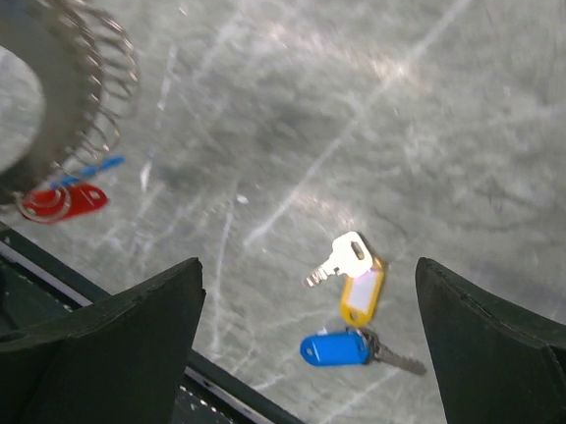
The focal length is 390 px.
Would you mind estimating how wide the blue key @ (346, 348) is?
2 centimetres
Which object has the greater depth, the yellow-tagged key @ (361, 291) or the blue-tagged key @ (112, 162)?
the blue-tagged key
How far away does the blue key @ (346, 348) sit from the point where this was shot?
25 centimetres
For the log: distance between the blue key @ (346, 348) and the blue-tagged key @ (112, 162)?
23 centimetres
